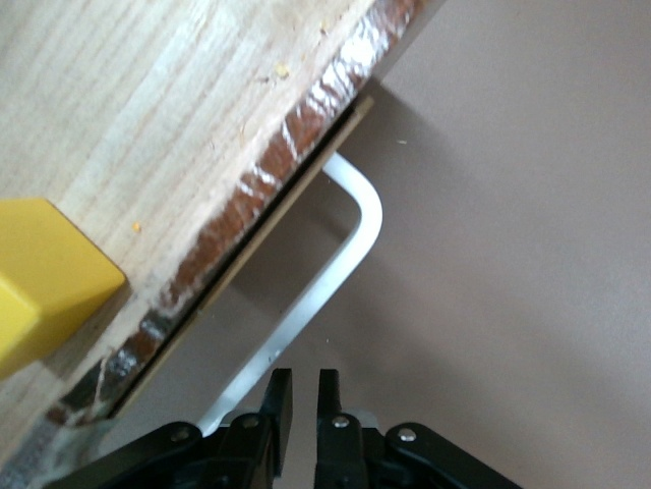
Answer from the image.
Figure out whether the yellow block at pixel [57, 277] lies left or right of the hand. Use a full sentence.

To reach the yellow block at pixel [57, 277], the hand has to go left.

